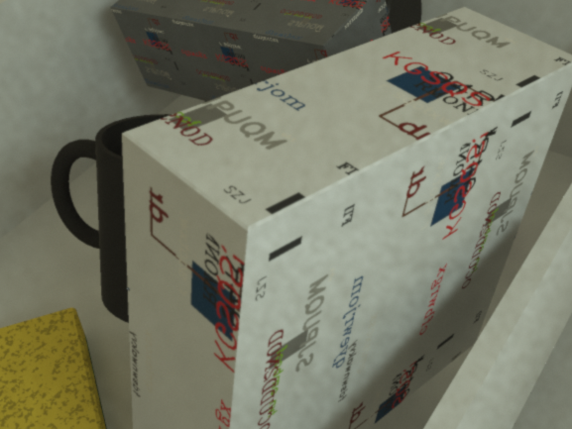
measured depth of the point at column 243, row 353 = 24.9cm.
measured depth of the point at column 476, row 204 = 32.5cm.
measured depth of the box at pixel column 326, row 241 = 25.0cm.
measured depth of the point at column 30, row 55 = 55.5cm.
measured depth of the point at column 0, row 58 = 53.4cm.
